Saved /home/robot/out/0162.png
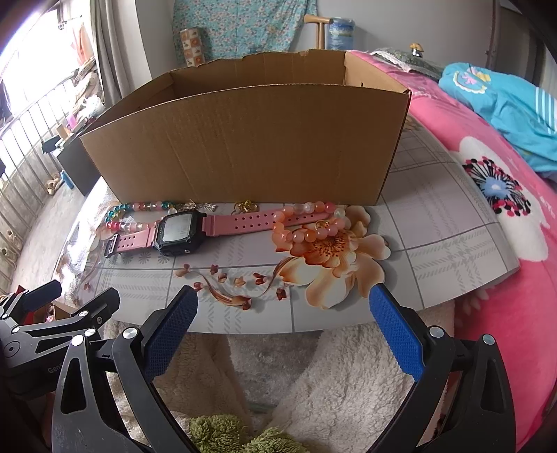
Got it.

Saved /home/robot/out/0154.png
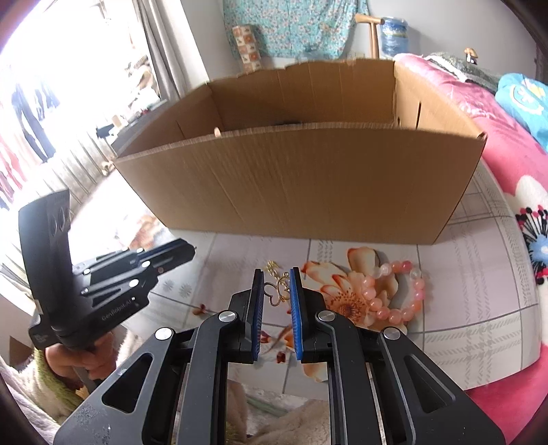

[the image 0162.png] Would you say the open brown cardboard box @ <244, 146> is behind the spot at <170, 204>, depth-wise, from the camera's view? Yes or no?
No.
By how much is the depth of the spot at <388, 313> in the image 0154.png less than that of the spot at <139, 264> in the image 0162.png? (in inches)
2.8
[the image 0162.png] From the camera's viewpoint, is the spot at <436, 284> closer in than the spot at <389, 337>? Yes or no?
No.
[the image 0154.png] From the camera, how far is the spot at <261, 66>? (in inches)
63.2
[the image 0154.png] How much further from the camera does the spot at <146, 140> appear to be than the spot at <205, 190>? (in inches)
1.4
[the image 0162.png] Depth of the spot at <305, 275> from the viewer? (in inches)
7.2
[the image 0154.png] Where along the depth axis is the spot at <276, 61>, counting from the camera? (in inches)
64.5
